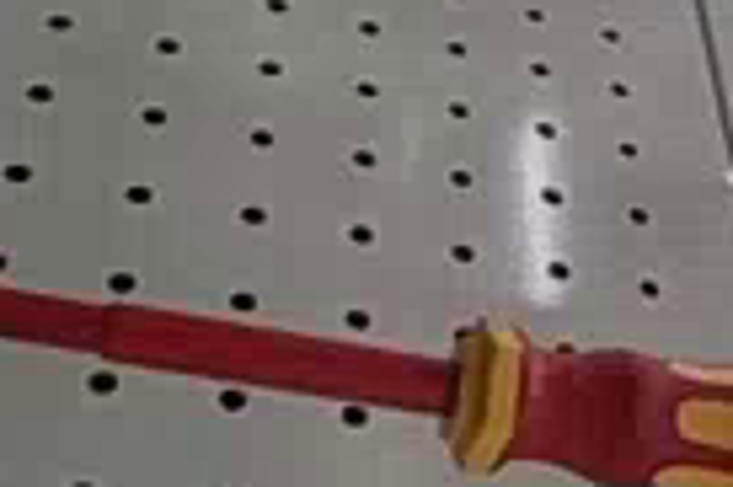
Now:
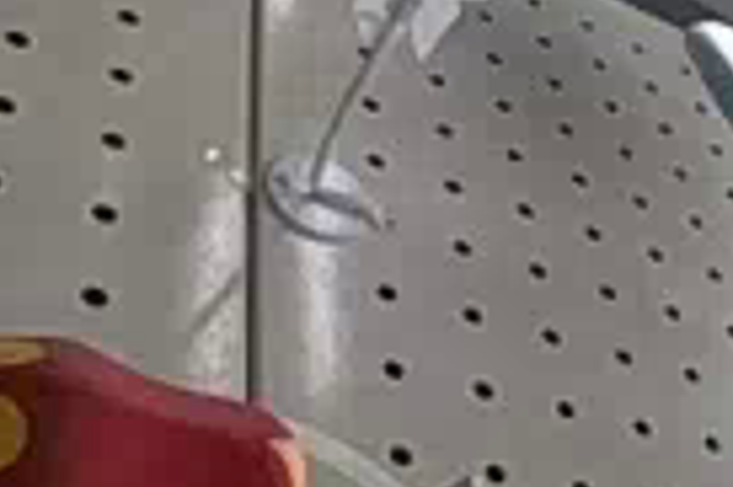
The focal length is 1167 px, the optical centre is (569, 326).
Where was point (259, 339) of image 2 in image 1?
out of view
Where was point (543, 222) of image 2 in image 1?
out of view
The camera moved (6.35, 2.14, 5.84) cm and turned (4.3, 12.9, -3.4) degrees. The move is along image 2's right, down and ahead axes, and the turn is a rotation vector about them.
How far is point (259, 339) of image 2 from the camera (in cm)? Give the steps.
In image 1: out of view, so can't triangulate
Depth: about 31.0 cm
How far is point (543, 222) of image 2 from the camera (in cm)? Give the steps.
In image 1: out of view, so can't triangulate
Depth: about 41.9 cm
